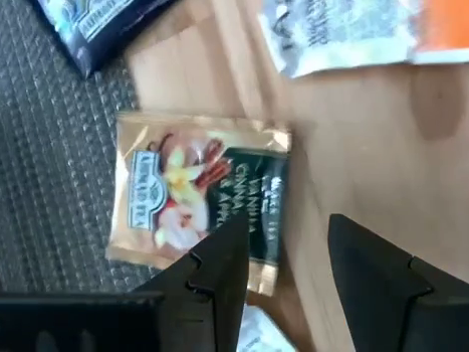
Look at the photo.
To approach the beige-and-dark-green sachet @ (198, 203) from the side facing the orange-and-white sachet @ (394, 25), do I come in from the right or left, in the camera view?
right
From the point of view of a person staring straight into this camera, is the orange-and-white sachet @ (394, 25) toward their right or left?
left
